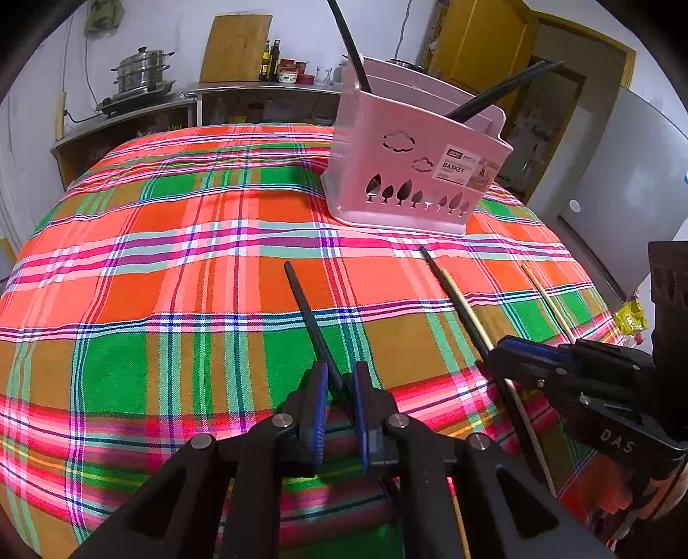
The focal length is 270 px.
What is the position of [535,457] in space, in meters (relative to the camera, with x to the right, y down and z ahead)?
(0.122, 0.098, 0.109)

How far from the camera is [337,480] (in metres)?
0.096

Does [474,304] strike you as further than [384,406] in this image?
Yes

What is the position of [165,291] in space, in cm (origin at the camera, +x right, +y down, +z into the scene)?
(-10.5, -0.5, 13.2)

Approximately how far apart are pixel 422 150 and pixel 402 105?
0.042 m

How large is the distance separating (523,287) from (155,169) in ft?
1.354

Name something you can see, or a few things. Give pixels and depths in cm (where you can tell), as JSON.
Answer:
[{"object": "cutting board", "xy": [236, 47]}, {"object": "black chopstick", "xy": [308, 310], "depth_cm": 14.9}, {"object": "steamer pot", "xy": [140, 71]}, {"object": "yellow door", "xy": [481, 38]}, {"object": "grey appliance", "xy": [623, 171]}, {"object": "plaid tablecloth", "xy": [171, 267], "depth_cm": 14.4}]

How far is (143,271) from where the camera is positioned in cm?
13.7

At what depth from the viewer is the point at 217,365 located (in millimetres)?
117

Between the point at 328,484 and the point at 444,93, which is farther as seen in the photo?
the point at 444,93

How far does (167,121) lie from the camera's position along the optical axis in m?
0.746

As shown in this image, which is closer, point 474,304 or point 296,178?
point 474,304

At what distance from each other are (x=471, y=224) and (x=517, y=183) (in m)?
4.022

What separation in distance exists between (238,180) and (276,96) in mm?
1331

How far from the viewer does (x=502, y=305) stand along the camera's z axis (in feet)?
0.624

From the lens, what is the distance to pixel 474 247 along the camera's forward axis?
235 millimetres

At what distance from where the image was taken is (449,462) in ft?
0.211

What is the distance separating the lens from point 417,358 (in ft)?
0.473
